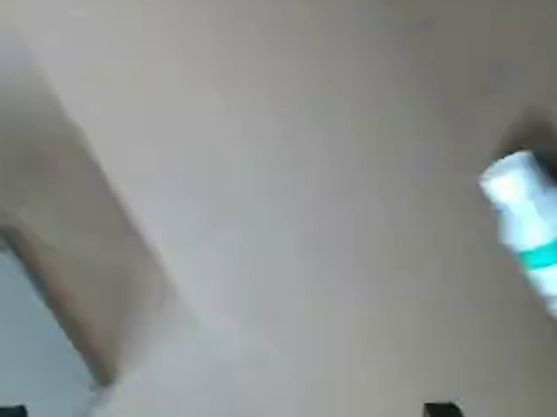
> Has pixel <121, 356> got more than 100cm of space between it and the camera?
No.
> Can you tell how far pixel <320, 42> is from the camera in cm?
40.6
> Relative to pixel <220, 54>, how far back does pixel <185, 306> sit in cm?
6.6
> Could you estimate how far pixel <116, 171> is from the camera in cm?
45.6
